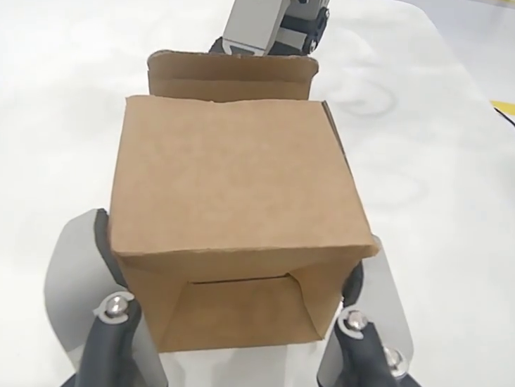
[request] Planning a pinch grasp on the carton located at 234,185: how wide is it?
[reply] 0.077 meters
